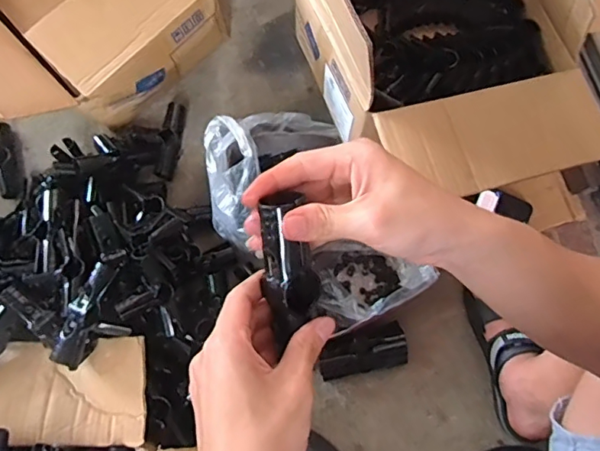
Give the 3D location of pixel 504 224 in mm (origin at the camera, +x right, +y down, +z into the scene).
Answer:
(140, -1, 351)

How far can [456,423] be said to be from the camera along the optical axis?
77.2 centimetres

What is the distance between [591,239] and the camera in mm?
841

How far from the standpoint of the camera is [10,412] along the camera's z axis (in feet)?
2.183

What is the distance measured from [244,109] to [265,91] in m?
0.051

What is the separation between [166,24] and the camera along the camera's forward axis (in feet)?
2.668

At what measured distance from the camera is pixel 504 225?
35.1 centimetres

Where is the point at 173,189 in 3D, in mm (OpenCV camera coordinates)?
(-215, -61, 874)

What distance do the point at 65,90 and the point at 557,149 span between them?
27.99 inches

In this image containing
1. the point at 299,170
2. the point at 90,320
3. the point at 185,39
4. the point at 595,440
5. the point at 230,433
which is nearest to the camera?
the point at 230,433

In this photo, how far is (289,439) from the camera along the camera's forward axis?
0.970ft

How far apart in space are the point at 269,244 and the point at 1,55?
0.648 meters

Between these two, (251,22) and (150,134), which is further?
(251,22)

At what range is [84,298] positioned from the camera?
2.116 ft

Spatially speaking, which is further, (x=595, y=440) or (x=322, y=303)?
(x=322, y=303)

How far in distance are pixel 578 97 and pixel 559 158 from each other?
0.095m

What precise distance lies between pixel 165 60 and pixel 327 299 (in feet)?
1.541

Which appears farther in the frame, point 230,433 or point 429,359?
point 429,359

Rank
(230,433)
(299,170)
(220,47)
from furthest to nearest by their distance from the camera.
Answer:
(220,47) > (299,170) > (230,433)

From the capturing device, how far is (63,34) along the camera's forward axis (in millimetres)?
808

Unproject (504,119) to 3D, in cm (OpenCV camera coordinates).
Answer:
(26.5, -13.7, 66.5)

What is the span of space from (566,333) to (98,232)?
56.7cm

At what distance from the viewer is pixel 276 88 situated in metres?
0.928
